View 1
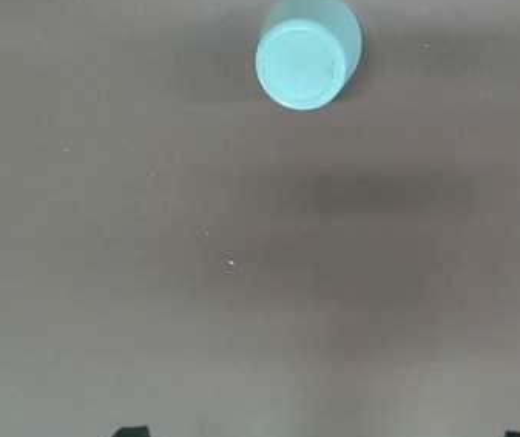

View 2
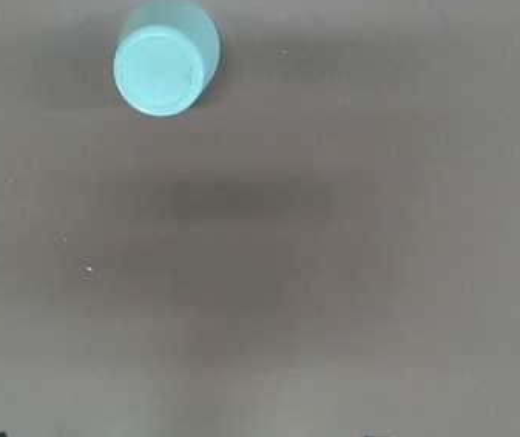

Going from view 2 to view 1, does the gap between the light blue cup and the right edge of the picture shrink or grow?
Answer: shrink
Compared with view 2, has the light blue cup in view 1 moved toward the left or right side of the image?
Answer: right
